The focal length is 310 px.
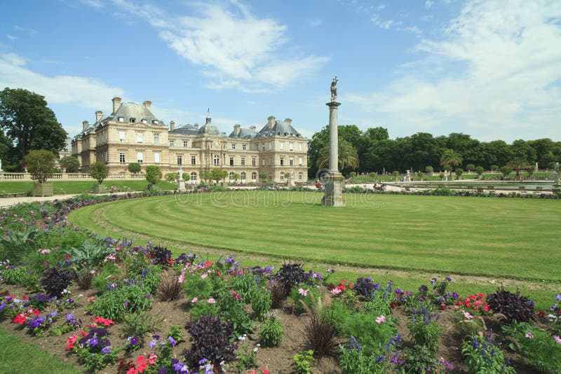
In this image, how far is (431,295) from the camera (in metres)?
5.67

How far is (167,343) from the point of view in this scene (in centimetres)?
419

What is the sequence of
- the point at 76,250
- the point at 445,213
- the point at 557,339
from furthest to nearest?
the point at 445,213
the point at 76,250
the point at 557,339

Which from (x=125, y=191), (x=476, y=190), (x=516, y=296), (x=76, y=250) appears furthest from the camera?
(x=125, y=191)

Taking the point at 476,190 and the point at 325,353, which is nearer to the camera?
the point at 325,353

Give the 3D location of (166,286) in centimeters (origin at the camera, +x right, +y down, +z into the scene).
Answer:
(-222, 194, 604)

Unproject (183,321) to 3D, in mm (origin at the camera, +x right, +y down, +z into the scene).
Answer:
(-1653, 2297, 5277)

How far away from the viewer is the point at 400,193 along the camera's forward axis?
3494cm

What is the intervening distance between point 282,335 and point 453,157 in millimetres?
80132

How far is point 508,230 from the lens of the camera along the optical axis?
12695 mm

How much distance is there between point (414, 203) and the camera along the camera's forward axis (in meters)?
24.2

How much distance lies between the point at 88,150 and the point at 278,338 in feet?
275

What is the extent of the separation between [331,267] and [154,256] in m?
4.59

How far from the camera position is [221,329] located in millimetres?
4277

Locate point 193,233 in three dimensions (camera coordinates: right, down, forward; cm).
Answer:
(-359, 193, 1287)

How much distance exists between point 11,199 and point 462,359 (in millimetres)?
34618

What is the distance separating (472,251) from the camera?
9688mm

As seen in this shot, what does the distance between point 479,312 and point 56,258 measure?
884 centimetres

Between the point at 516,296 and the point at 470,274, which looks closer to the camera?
the point at 516,296

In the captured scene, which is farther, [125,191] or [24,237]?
[125,191]

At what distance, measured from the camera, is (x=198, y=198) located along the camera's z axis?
2923 cm

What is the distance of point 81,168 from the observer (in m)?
75.0

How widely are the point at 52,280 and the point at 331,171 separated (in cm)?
1845
